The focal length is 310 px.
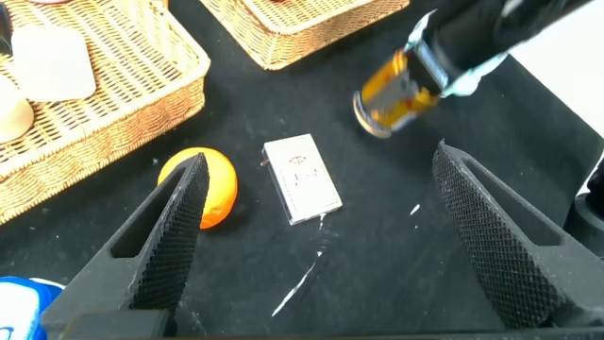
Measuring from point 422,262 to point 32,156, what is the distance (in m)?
0.397

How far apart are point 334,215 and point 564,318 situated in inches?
11.49

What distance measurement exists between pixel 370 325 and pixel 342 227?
0.105 meters

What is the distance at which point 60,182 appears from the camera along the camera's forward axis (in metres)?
0.275

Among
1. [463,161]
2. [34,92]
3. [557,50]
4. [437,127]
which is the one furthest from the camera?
[557,50]

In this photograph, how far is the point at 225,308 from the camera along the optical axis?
11.07 inches

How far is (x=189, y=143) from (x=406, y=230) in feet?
0.921

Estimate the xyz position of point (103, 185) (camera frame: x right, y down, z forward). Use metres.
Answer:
(-0.189, 0.017, 0.296)

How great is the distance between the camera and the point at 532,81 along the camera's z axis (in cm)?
62.5

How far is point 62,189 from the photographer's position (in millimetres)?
283

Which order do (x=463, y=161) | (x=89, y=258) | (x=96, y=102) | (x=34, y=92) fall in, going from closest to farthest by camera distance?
1. (x=463, y=161)
2. (x=89, y=258)
3. (x=34, y=92)
4. (x=96, y=102)

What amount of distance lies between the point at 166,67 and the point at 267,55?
0.128m

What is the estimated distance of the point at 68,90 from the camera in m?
0.303

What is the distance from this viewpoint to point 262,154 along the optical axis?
0.365 metres

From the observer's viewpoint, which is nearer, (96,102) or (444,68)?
(444,68)

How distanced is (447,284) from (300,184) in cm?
21.5

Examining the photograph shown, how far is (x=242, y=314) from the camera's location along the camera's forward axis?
28.3cm

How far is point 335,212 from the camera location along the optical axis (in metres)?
0.360

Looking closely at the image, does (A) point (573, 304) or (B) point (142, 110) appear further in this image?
(B) point (142, 110)

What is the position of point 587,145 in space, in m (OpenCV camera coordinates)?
(0.558, -0.043, 0.578)

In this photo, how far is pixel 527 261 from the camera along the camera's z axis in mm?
76

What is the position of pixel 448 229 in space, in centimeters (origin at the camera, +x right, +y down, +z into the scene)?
(20.1, 8.1, 39.9)
